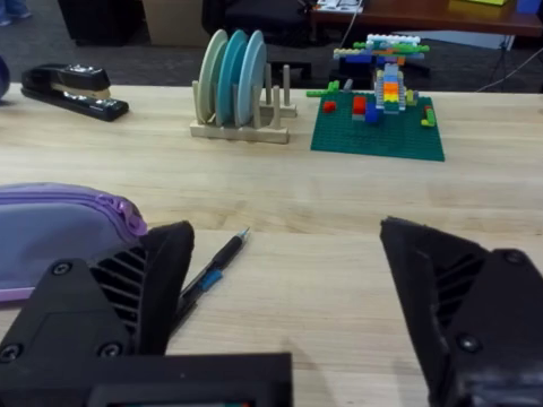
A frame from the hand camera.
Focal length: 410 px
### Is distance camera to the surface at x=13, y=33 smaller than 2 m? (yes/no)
no

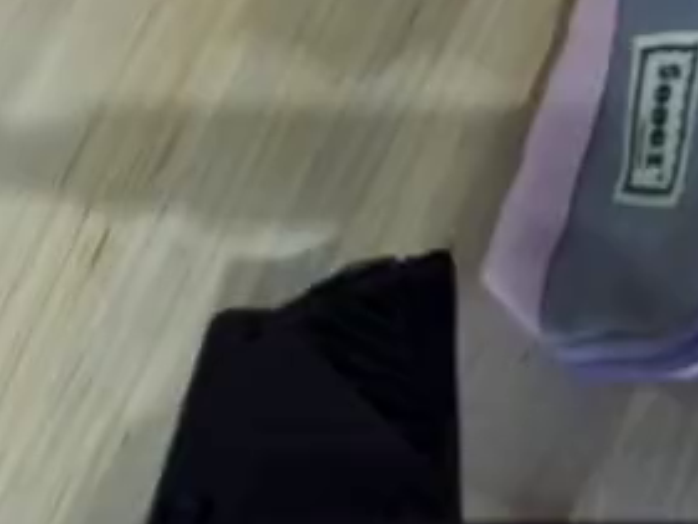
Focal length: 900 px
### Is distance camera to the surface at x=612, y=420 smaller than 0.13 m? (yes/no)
no

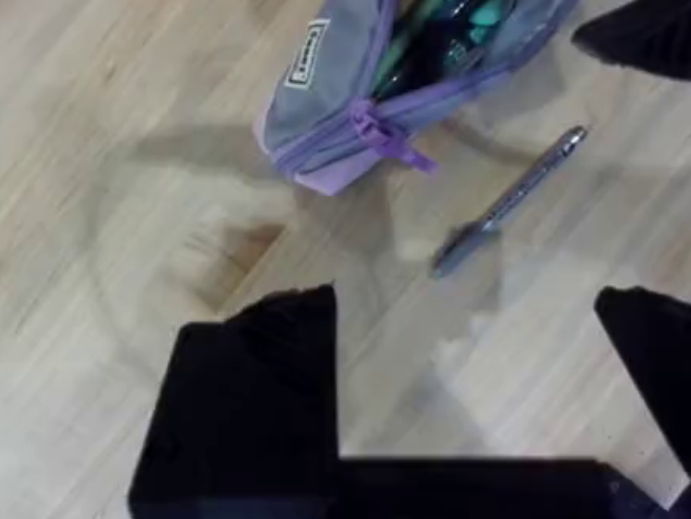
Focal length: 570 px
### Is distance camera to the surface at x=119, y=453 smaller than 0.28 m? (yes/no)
no

